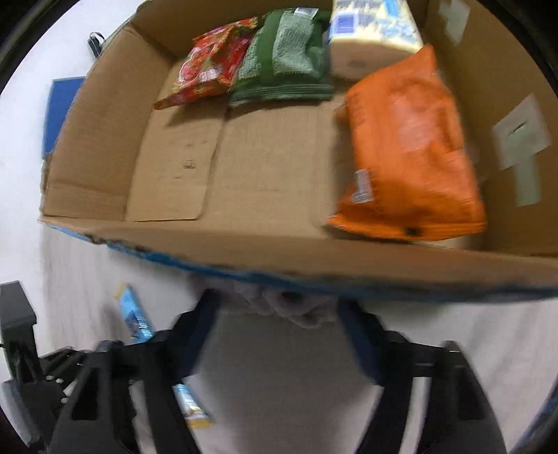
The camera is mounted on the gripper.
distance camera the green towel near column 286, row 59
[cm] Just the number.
11.3
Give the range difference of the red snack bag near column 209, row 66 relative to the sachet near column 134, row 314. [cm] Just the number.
-4.4
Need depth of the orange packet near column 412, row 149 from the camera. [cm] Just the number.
6.5
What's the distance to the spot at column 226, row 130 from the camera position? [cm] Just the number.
15.7
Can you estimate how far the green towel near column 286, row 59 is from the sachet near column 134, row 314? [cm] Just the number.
26.5
